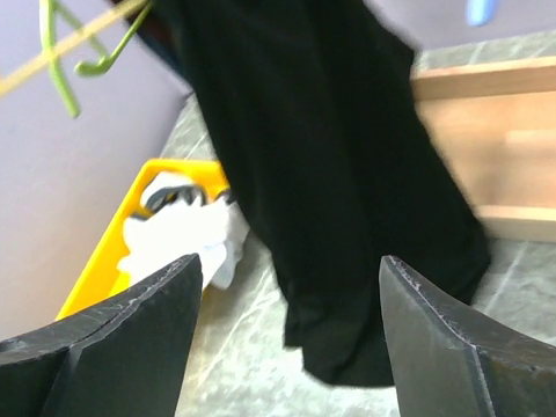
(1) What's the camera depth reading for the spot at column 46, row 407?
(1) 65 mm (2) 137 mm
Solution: 1
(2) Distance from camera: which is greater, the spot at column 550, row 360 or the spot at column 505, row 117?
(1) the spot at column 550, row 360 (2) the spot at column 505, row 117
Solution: 2
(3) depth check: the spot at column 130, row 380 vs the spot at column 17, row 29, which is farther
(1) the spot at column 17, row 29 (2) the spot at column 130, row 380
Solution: 1
